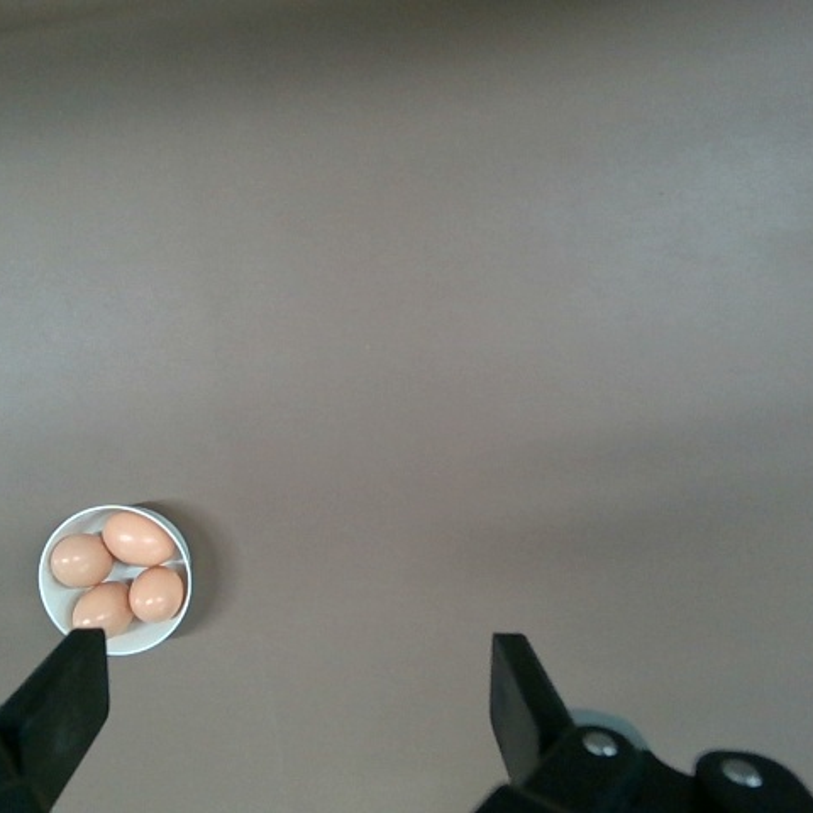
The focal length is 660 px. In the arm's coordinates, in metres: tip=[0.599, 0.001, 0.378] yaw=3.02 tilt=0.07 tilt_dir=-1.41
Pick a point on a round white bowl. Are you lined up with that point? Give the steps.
Round white bowl: at (58, 607)
Spot straight below the gripper: (339, 458)
Gap right in the picture ≈ -0.220 m
Gap up in the picture ≈ -0.111 m
Picture right, in the arm's axes = (cos(yaw), sin(yaw)) = (cos(3.02), sin(3.02)) = (-0.993, 0.121)
Picture up, in the arm's axes = (-sin(yaw), cos(yaw)) = (-0.121, -0.993)
Move = gap right × picture right + gap up × picture up = -0.220 × (-0.993, 0.121) + (-0.111) × (-0.121, -0.993) = (0.232, 0.084) m
Target = tip + move = (0.599, 0.001) + (0.232, 0.084) = (0.831, 0.085) m
Length of the move = √(0.232² + 0.084²) = 0.247 m
Lined up (within 0.02 m)? 0.247 ≥ 0.02, so no
